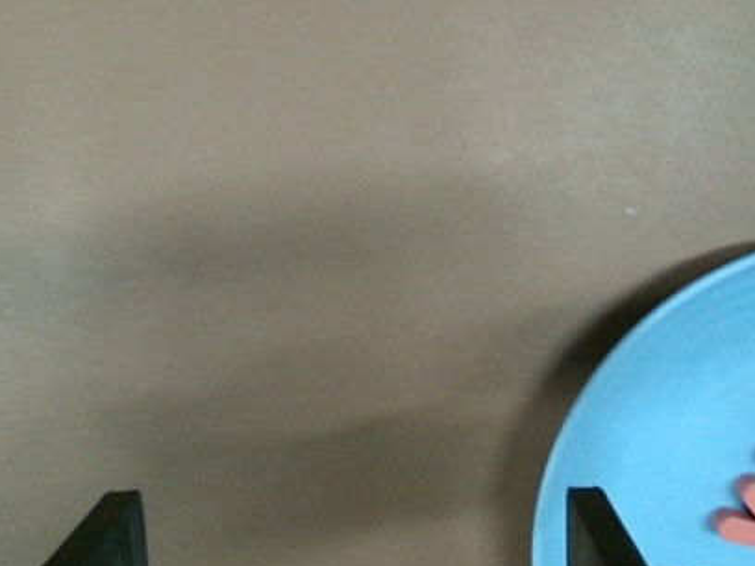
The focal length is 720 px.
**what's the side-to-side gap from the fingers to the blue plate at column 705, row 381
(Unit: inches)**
4.3 in to the right

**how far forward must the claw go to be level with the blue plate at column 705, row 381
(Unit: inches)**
2.6 in

